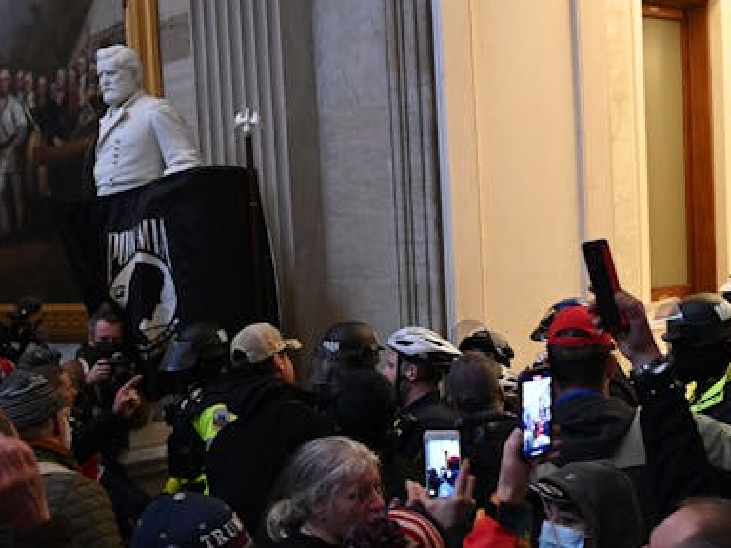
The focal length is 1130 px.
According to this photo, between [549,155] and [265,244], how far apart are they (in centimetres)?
166

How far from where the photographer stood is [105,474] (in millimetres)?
4364

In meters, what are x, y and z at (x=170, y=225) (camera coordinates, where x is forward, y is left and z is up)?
(5.62, 0.96, 0.24)

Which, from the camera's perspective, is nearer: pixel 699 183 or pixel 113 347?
pixel 113 347

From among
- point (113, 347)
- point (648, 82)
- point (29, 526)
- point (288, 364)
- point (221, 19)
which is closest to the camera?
point (29, 526)

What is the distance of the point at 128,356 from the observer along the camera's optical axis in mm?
5654

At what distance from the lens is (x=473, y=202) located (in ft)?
19.0

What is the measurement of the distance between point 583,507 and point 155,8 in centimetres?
560

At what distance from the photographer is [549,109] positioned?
6231 mm

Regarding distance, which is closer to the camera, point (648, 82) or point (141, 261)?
point (141, 261)

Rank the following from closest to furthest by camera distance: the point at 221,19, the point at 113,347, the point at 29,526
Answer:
the point at 29,526 → the point at 113,347 → the point at 221,19

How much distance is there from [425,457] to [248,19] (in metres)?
3.72

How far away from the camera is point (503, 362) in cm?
484

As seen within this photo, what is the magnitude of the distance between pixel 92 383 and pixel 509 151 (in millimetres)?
2444

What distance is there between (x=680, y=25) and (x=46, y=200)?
5276mm

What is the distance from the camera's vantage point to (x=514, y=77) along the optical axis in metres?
6.03

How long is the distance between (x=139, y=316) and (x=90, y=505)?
305 centimetres

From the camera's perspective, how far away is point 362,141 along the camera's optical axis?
601cm

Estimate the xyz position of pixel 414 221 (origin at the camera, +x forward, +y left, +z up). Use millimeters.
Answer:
(5776, -248, 264)

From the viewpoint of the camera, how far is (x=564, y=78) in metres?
6.29

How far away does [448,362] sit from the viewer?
3948 mm

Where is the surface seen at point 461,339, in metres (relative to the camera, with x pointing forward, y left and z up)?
(5.14, -0.44, -0.30)

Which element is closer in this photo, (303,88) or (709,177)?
(303,88)
